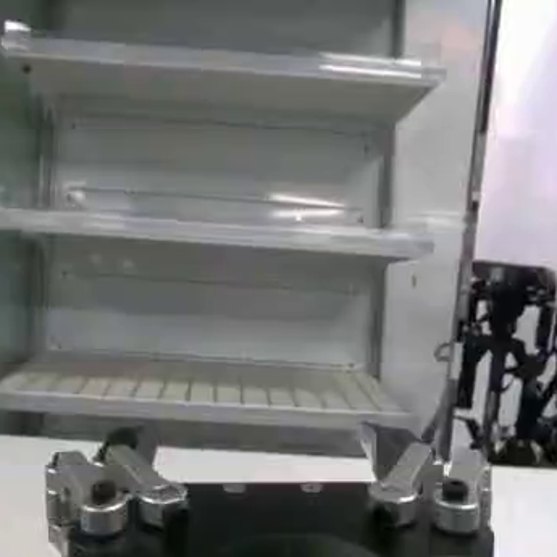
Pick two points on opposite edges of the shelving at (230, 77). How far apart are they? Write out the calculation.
Real span: about 86.9 cm
Endpoints: (13, 60), (427, 93)
Span in pixels = sqrt((427 - 13)^2 + (93 - 60)^2) = 415 px
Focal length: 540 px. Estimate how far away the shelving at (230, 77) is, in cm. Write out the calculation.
Depth = focal length * real span / span in pixels = 540 * 86.9 / 415 = 113.1 cm
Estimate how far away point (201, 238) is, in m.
1.065
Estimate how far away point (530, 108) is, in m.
1.620
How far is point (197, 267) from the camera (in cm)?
142.6
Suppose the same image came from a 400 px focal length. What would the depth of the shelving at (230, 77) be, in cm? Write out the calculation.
Depth = focal length * real span / span in pixels = 400 * 86.9 / 415 = 83.8 cm
